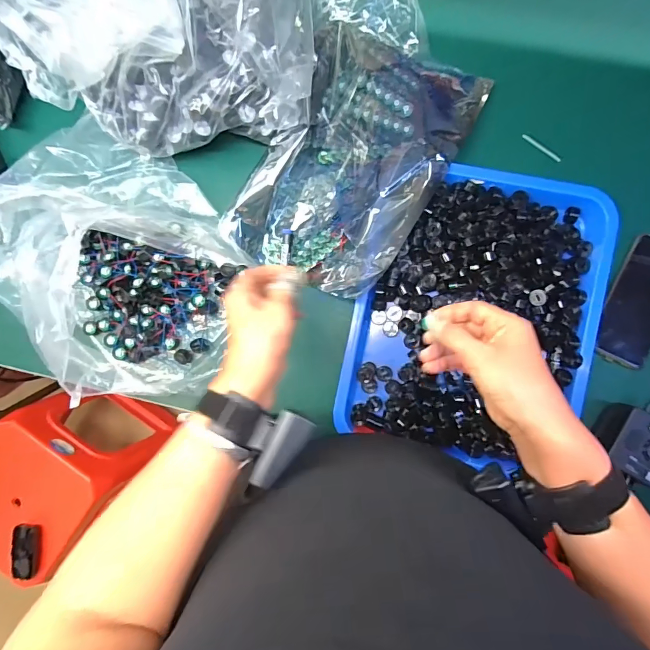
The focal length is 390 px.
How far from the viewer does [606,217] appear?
48.9 cm

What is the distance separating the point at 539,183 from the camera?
520 mm

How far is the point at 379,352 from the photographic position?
53.8 cm

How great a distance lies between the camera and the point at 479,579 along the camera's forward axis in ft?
0.865

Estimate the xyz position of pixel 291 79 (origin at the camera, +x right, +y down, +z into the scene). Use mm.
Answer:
(-40, -300, 481)

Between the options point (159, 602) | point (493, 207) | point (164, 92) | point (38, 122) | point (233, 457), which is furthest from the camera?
point (38, 122)

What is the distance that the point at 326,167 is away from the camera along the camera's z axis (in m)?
0.541

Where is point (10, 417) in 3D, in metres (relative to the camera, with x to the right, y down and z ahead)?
(-0.702, 0.207, 0.879)

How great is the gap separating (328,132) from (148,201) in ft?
0.875

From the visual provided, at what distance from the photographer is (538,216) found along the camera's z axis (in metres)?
0.509

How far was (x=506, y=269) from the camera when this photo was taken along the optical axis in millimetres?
486

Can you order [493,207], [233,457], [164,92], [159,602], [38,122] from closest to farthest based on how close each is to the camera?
1. [159,602]
2. [233,457]
3. [164,92]
4. [493,207]
5. [38,122]

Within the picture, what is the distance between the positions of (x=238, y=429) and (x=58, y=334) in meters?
0.239

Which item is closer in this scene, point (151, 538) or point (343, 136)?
point (151, 538)

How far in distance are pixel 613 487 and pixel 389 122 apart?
448mm

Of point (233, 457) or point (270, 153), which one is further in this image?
point (270, 153)

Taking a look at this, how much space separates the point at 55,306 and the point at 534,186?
587mm

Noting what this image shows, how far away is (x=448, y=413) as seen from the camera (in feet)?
1.682

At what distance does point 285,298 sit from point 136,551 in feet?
0.718

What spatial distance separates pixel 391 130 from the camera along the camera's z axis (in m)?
0.505

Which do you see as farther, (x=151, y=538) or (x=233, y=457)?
(x=233, y=457)

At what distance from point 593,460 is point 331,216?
40.0 centimetres

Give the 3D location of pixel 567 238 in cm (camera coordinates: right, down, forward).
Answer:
(31.8, -11.3, 51.6)
